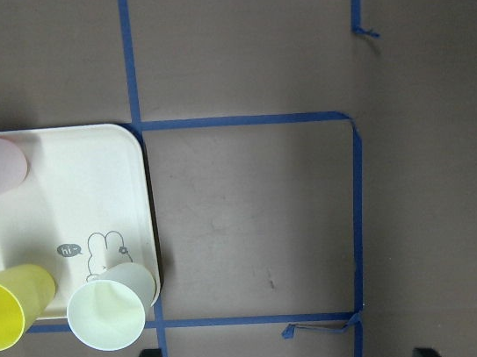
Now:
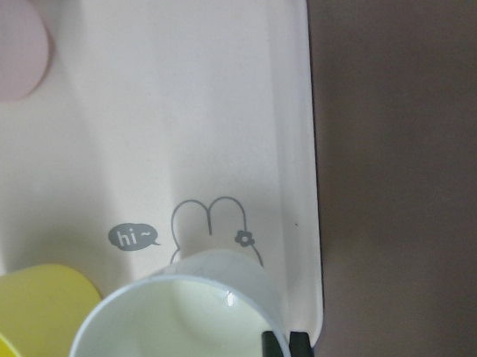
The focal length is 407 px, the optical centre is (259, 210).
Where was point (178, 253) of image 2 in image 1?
[91, 258]
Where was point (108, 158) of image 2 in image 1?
[56, 213]
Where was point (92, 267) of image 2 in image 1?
[49, 265]
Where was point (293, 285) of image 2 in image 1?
[147, 272]
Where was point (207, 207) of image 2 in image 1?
[104, 236]
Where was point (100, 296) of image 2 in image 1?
[53, 278]
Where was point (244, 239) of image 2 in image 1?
[123, 250]
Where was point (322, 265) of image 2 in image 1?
[161, 262]
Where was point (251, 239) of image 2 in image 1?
[126, 250]
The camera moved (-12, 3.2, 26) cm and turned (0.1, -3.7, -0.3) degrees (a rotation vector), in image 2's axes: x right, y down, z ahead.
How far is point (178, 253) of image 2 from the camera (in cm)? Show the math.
Same point in image 1: (91, 258)
Lens distortion: small
Without the rotation = (91, 258) rotated by (-0.1, 3.7, 0.3) degrees = (121, 257)
Shift in x = 121 - 178 = -57 px
Pixels from centre = 121 - 259 = -138 px
Depth = (focal length * move right - pixels from centre * move ahead) / shift = (407 * (-12) - (-138) * 26) / (-57) = (-4884 - (-3588)) / (-57) = -1296 / (-57) = 22.7 cm
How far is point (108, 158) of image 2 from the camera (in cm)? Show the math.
Same point in image 1: (56, 213)
Lens distortion: small
Without the rotation = (56, 213) rotated by (-0.1, 3.7, 0.3) degrees = (88, 213)
Shift in y = 213 - 158 = 55 px
Pixels from centre = 213 - 210 = 3 px
Depth = (focal length * move down - pixels from centre * move ahead) / shift = (407 * 3.2 - 3 * 26) / 55 = (1302.4 - 78) / 55 = 1224.4 / 55 = 22.3 cm
